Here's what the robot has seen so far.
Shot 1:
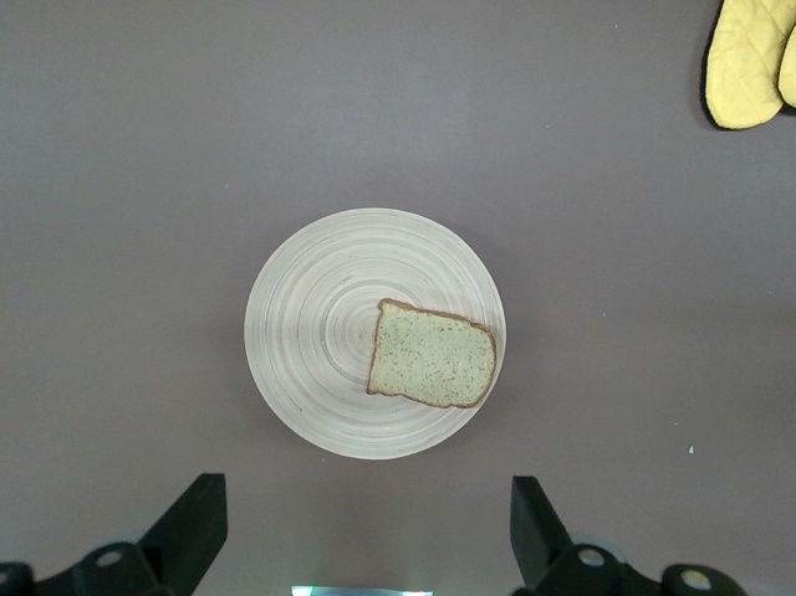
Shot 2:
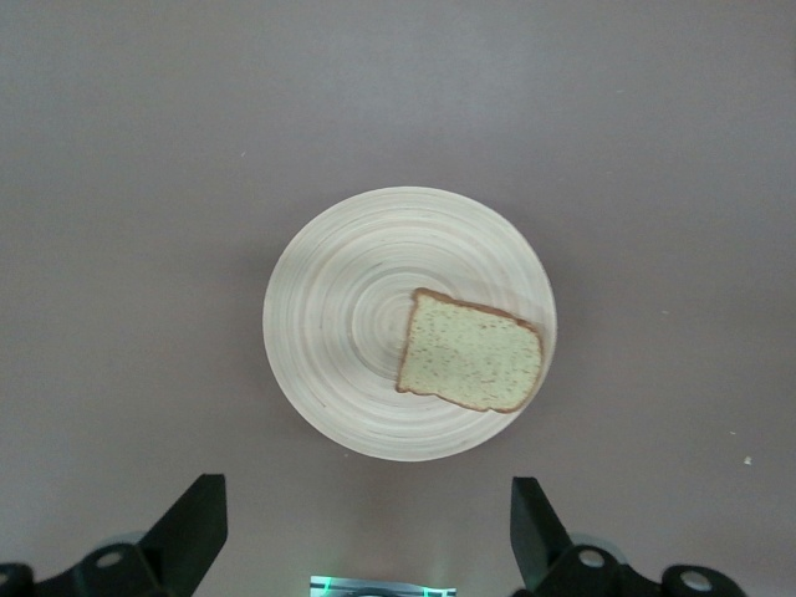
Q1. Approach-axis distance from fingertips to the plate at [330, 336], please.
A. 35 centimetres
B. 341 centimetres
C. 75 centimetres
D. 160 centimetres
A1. A.

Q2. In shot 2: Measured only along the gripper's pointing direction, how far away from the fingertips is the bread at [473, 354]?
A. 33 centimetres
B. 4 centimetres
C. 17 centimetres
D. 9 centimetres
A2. A.

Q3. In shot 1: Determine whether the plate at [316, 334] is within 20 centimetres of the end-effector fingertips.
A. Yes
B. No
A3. B.

